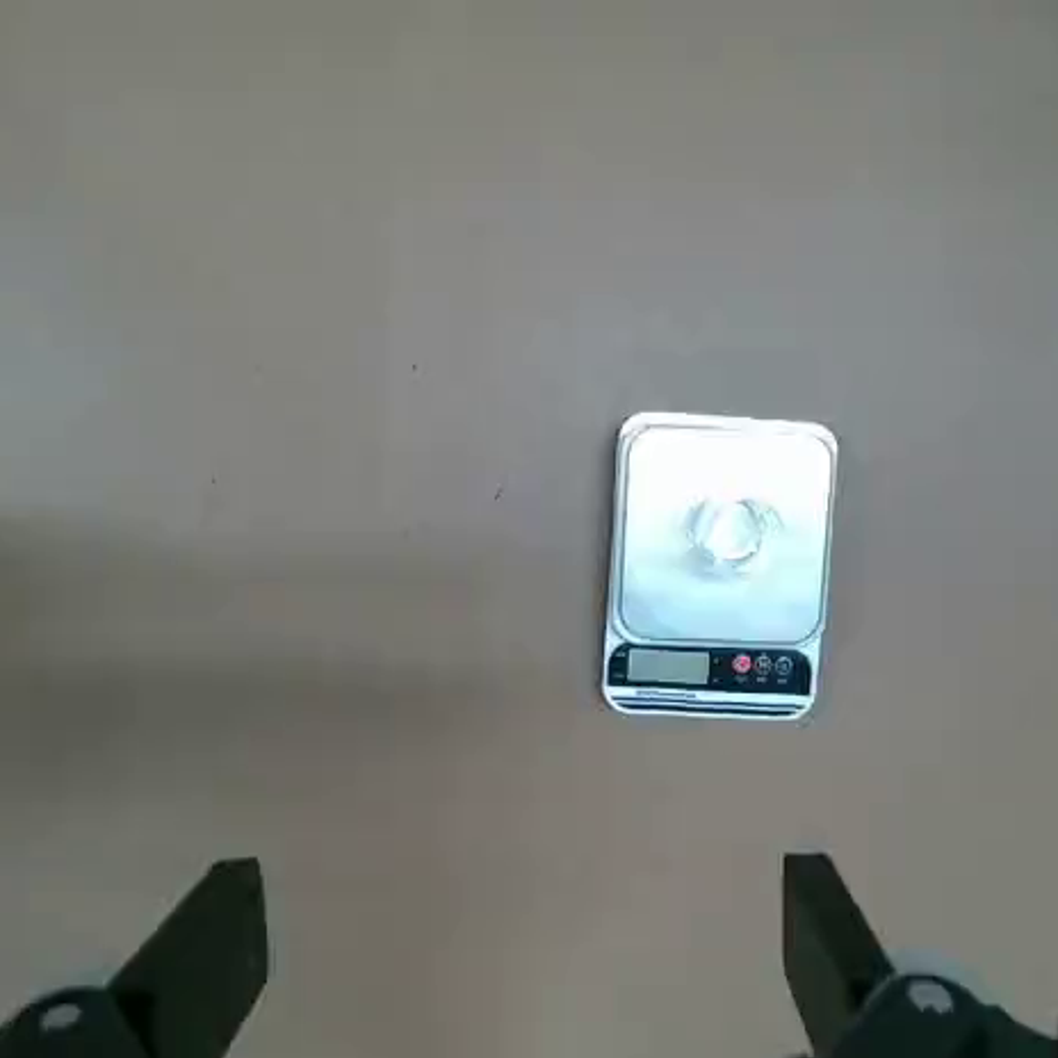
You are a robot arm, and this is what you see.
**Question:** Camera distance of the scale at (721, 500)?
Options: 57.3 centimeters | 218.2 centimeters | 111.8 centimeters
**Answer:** 57.3 centimeters

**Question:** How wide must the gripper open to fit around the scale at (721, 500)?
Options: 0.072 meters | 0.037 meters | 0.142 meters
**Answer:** 0.142 meters

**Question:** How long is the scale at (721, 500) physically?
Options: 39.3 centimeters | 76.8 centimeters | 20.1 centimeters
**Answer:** 20.1 centimeters

